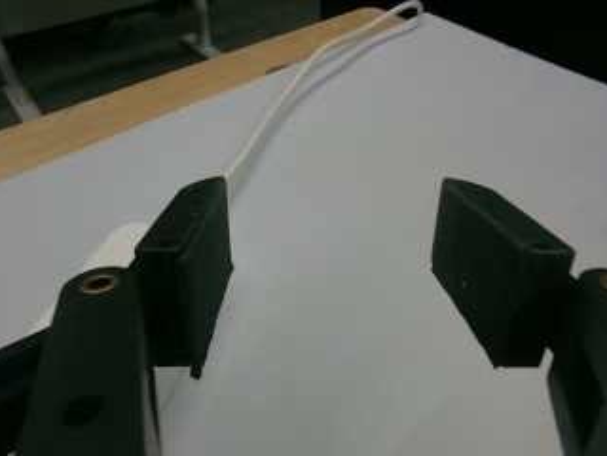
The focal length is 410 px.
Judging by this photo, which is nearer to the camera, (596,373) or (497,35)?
(596,373)

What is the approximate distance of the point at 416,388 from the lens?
218 millimetres

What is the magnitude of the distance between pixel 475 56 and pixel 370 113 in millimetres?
197

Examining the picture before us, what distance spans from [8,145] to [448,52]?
1.575 ft

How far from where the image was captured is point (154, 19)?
7.202ft

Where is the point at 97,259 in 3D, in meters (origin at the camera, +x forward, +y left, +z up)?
(0.230, 0.115, -0.018)

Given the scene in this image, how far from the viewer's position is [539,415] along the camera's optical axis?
210 millimetres

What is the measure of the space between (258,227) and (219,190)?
0.191 metres

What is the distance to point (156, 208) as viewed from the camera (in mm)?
298

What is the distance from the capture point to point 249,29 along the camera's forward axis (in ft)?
6.773

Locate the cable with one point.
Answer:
(277, 105)

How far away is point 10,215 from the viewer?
28.8 centimetres

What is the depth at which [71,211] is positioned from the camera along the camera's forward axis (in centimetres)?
29.3

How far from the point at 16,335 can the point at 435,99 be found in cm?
40.2

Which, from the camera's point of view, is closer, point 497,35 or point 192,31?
point 497,35

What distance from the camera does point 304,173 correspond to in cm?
33.4

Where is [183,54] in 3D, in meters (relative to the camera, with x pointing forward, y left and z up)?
(1.938, 0.568, 0.820)

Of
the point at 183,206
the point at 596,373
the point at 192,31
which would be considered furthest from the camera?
the point at 192,31

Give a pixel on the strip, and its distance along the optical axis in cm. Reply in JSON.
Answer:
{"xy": [105, 253], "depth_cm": 23.3}
